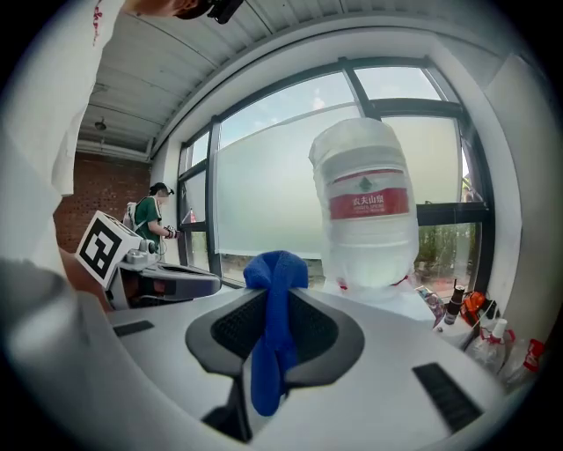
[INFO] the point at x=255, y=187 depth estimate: 1257mm
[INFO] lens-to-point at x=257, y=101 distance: 1253mm
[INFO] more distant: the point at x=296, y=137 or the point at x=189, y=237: The point at x=189, y=237
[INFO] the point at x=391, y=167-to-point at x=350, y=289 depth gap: 82mm
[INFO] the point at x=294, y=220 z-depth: 1078mm
